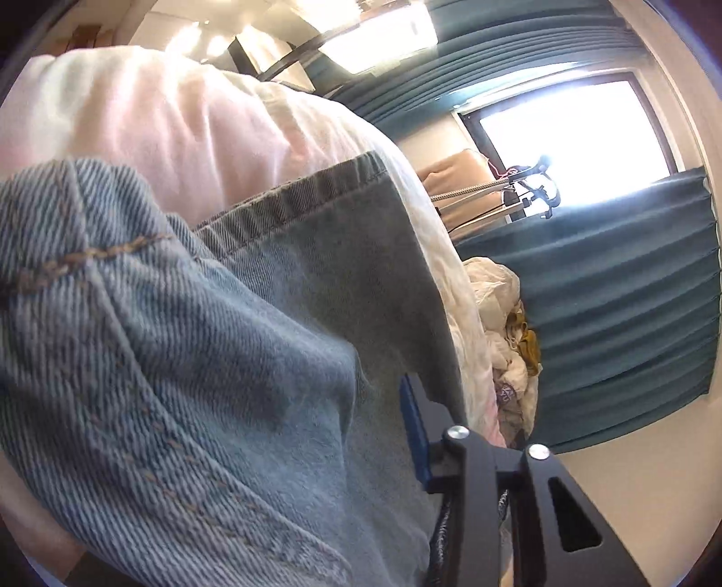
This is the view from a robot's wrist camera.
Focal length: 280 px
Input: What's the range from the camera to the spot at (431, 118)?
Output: 46.0in
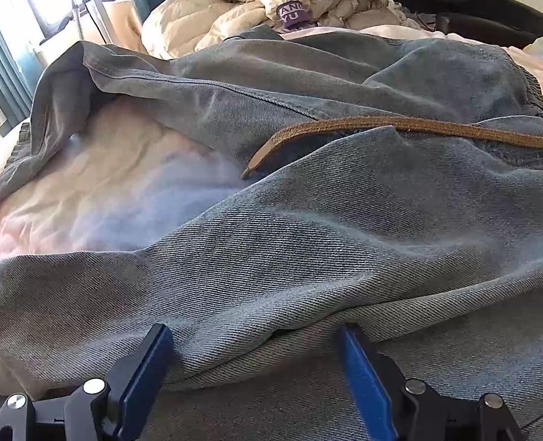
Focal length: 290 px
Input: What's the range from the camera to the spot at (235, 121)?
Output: 8.2in
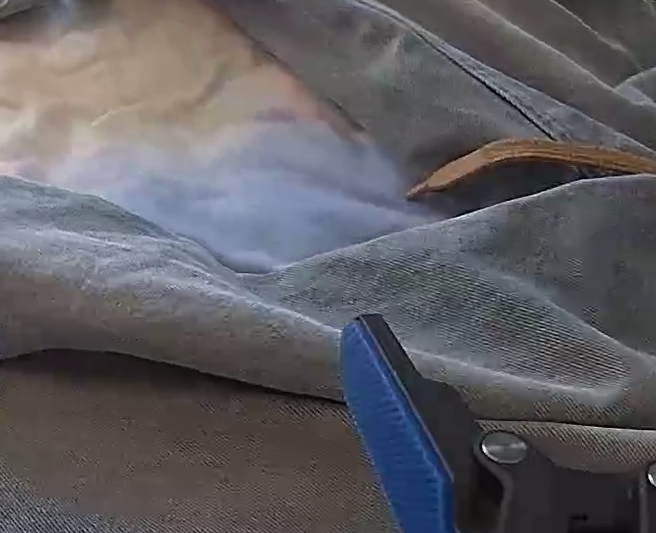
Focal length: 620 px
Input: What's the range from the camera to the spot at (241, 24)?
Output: 13.7in
